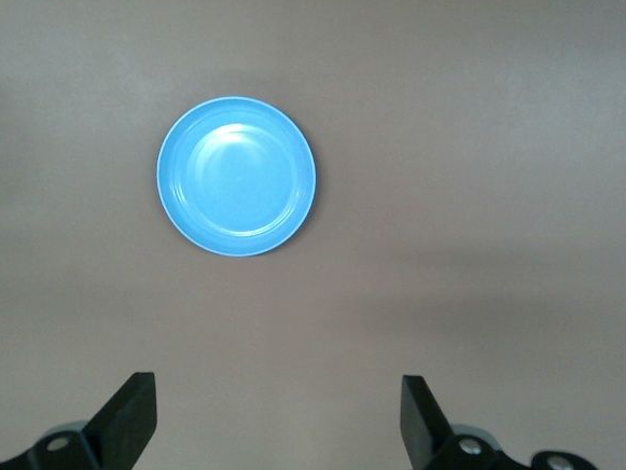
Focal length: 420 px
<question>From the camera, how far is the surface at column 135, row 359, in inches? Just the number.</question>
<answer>23.1</answer>
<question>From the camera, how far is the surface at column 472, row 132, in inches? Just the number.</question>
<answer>21.1</answer>
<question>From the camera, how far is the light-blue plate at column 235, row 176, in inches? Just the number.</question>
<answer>21.1</answer>
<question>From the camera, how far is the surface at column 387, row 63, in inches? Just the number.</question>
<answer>20.4</answer>
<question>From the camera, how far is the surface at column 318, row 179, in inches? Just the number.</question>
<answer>21.4</answer>
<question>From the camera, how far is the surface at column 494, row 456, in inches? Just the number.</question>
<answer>4.0</answer>
